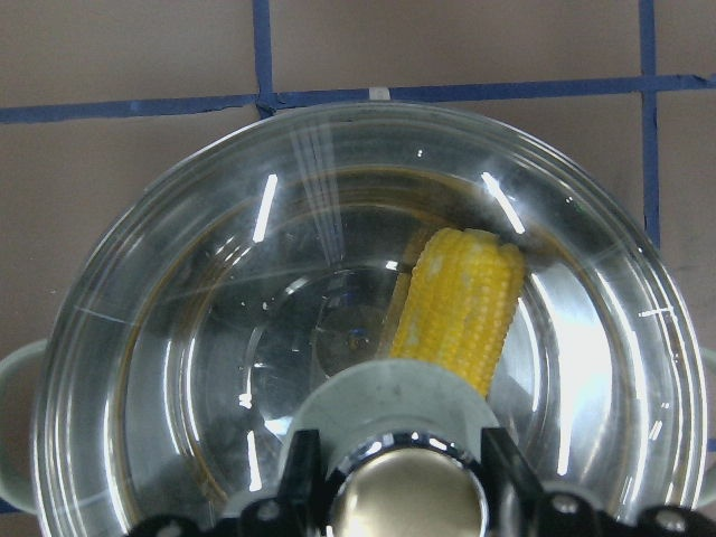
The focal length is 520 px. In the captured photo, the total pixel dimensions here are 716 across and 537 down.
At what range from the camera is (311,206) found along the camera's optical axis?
23.4 centimetres

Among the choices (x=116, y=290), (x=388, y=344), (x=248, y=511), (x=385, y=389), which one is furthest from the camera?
(x=388, y=344)

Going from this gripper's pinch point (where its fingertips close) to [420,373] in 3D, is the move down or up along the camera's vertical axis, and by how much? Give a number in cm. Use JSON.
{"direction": "up", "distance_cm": 2.5}

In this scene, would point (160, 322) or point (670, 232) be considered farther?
point (670, 232)

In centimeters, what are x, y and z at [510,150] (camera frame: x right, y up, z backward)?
(5.6, 4.4, -19.3)

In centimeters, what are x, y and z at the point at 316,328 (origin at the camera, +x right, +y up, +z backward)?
(-2.5, -3.3, -29.1)

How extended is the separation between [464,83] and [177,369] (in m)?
0.235

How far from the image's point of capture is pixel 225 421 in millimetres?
270

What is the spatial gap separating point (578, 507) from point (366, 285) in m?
0.192

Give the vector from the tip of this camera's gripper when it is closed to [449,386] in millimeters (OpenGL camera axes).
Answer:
(16, 21, -3)

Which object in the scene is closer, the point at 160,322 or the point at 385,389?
the point at 385,389

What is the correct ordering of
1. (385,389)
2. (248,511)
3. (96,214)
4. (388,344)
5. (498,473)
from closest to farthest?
1. (248,511)
2. (498,473)
3. (385,389)
4. (388,344)
5. (96,214)

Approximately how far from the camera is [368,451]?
0.446 feet

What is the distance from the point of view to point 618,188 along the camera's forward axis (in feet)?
1.084

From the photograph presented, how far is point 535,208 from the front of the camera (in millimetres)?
202

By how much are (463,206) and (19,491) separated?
212mm

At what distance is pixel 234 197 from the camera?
0.198 metres

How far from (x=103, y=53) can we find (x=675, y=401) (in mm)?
350

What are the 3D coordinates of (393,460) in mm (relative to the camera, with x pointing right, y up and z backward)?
(8, -50, -135)

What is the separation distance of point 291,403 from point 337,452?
0.148 m

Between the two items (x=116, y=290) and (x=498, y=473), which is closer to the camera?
(x=498, y=473)

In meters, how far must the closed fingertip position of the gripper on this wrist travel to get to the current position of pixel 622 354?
0.111

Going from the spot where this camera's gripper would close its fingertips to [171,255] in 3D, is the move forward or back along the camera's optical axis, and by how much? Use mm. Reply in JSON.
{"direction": "forward", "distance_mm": 37}

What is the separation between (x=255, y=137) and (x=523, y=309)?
0.168 metres

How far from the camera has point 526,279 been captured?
24.8 cm

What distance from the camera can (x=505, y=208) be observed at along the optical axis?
0.690ft

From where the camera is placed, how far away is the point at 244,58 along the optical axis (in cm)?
31.6
